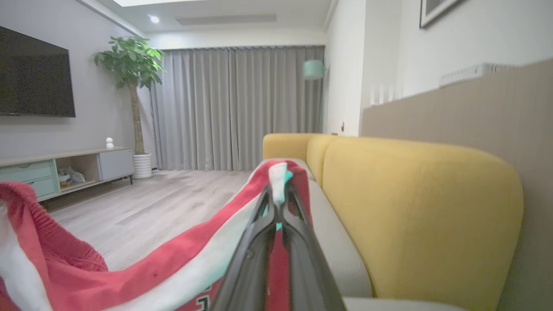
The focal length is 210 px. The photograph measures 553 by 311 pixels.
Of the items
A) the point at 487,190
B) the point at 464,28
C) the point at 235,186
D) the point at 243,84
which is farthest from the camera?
the point at 243,84

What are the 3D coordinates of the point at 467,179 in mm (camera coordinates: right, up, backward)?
(433, -14, -473)

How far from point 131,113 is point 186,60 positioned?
1.233 m

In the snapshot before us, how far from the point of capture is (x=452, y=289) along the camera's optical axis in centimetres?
51.2

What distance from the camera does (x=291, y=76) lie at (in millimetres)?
3518

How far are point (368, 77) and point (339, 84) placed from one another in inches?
30.74

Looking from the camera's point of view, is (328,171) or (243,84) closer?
(328,171)

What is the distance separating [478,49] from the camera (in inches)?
36.41

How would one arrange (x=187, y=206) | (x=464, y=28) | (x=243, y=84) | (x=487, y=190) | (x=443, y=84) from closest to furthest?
1. (x=487, y=190)
2. (x=443, y=84)
3. (x=464, y=28)
4. (x=187, y=206)
5. (x=243, y=84)

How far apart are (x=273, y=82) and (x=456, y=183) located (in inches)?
136.43

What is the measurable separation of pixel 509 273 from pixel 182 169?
13.488ft

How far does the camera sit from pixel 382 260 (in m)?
0.585

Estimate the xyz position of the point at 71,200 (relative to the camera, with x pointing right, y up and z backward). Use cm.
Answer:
(-217.8, -28.7, -219.6)

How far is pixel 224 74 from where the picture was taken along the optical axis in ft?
11.604

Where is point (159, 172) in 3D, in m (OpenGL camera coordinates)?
(-1.989, 0.004, -3.607)

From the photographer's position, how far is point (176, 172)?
3616 mm

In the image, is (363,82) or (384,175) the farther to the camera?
(363,82)

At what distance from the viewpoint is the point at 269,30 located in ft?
10.967

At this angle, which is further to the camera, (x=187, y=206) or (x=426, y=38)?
(x=187, y=206)

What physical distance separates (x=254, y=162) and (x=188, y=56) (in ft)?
6.801

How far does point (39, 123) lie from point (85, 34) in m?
1.237

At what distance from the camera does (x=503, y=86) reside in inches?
21.89

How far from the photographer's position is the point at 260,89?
357.4 centimetres
